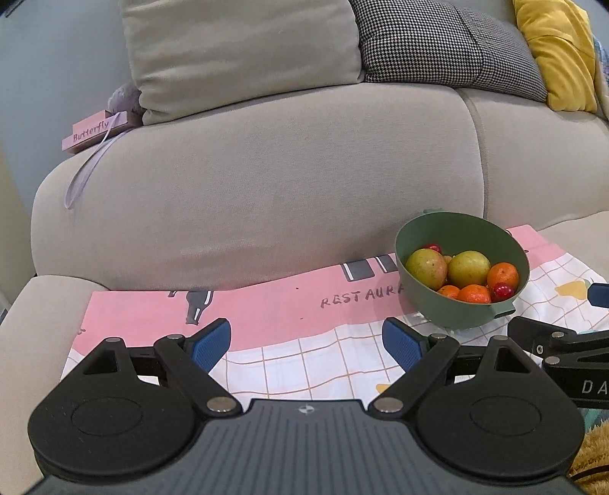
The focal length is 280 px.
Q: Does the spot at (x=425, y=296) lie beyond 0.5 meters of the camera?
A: No
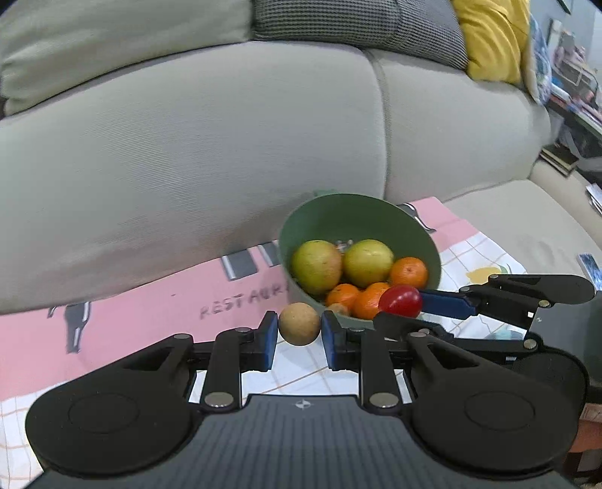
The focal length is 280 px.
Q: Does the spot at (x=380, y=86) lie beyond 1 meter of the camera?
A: No
